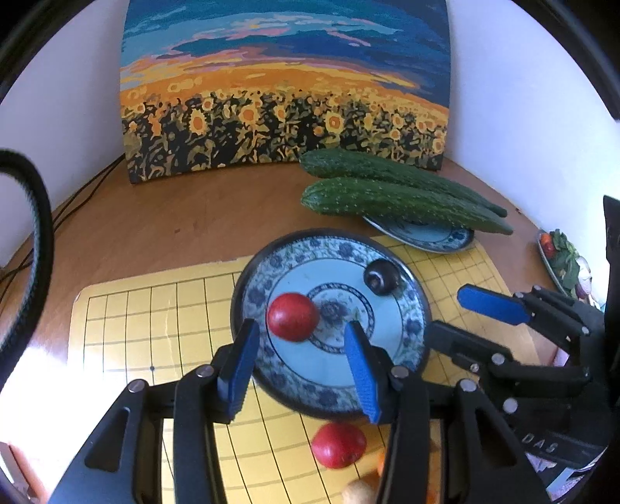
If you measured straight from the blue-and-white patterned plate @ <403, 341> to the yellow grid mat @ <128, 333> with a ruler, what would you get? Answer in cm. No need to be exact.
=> 21 cm.
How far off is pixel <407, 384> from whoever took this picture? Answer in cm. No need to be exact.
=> 7 cm.
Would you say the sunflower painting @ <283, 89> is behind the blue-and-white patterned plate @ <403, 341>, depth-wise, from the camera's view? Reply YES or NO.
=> YES.
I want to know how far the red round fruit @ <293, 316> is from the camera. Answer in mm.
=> 136 mm.
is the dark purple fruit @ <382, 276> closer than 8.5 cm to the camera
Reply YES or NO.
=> NO.
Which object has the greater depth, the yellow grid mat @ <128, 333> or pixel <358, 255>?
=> Pixel <358, 255>.
